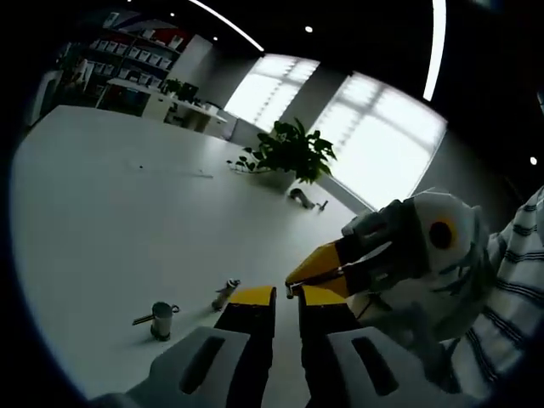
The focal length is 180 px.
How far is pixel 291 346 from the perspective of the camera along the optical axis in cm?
21.3

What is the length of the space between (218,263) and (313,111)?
112.80 inches

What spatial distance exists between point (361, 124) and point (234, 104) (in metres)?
2.94

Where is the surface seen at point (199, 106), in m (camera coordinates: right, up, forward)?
(-1.718, 2.042, 2.938)

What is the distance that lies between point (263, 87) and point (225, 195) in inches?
145.94

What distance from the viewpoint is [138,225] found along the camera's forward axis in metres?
0.23

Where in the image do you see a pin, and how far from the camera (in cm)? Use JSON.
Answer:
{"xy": [161, 320], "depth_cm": 10.5}

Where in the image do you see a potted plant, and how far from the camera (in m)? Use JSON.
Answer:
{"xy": [289, 153], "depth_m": 0.849}

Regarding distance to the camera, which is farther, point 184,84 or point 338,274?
point 184,84

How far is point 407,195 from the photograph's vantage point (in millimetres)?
1985

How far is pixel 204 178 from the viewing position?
1.729ft

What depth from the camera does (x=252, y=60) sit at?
133.95 inches

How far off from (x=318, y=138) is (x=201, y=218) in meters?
0.70

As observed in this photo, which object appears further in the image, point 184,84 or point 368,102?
point 184,84

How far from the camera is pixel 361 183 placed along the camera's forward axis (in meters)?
2.29

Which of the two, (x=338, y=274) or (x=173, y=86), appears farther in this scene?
(x=173, y=86)

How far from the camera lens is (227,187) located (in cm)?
56.9

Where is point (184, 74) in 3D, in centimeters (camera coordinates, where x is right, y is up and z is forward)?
(-280.8, 376.4, 345.6)

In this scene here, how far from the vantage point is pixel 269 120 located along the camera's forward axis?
312.4 cm
